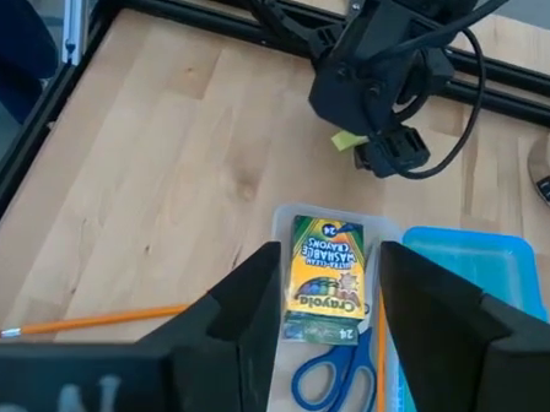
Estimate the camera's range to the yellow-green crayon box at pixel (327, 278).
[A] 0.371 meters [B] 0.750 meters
A
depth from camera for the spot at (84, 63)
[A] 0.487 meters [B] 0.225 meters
A
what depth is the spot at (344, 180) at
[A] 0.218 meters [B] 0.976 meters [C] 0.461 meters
C
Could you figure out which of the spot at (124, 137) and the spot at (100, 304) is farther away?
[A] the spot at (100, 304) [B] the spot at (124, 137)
B
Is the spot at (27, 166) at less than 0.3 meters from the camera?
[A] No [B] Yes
A
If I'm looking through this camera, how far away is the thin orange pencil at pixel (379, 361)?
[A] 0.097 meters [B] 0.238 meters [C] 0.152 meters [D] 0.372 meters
D
